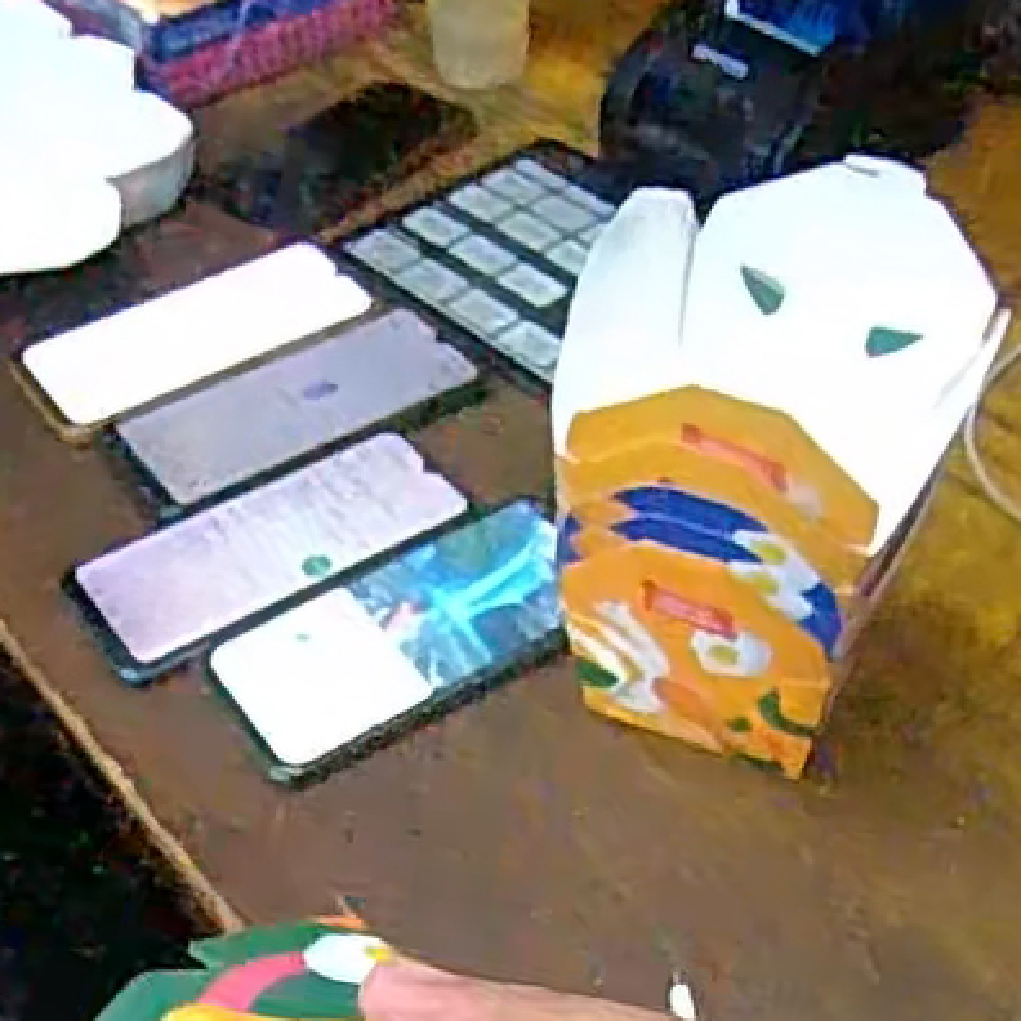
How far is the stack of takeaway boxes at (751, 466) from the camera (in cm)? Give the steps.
Edge pixels: (883, 158), (618, 724)
Real span across the view ≈ 21.6 cm
Span in pixels = sqrt((883 - 618)^2 + (724 - 158)^2) = 625 px
Focal length ≈ 1580 px
Distance = focal length * real span / span in pixels = 1580 * 21.6 / 625 = 54.6 cm
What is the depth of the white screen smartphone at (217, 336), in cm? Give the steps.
Edge pixels: (43, 396), (341, 269)
Real span across the view ≈ 15.7 cm
Span in pixels = sqrt((341 - 43)^2 + (396 - 269)^2) = 324 px
Distance = focal length * real span / span in pixels = 1580 * 15.7 / 324 = 76.6 cm
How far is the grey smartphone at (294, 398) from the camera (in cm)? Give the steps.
Edge pixels: (141, 472), (450, 343)
Real span across the view ≈ 15.5 cm
Span in pixels = sqrt((450 - 141)^2 + (472 - 343)^2) = 335 px
Distance = focal length * real span / span in pixels = 1580 * 15.5 / 335 = 73.1 cm
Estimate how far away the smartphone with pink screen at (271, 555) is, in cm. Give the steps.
Edge pixels: (101, 627), (427, 465)
Real span across the view ≈ 15.2 cm
Span in pixels = sqrt((427 - 101)^2 + (627 - 465)^2) = 364 px
Distance = focal length * real span / span in pixels = 1580 * 15.2 / 364 = 66.0 cm
